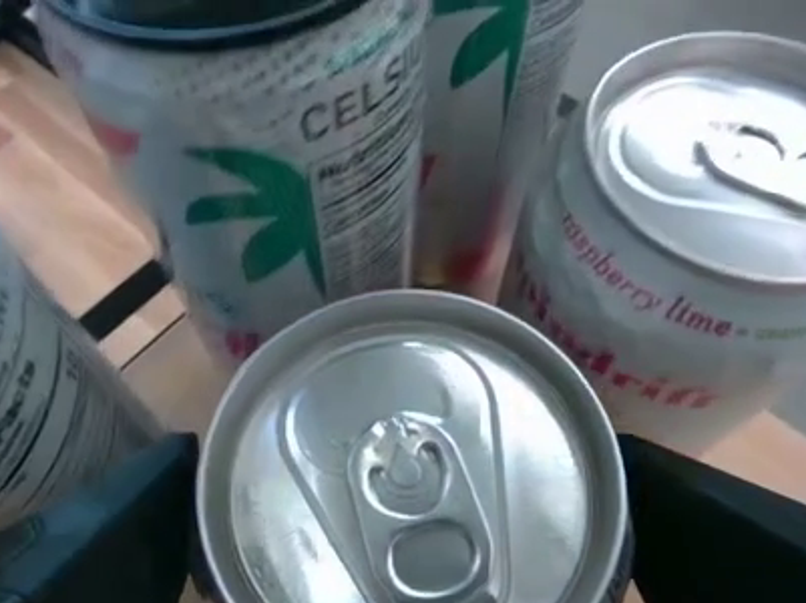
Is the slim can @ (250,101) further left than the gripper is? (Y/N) Y.
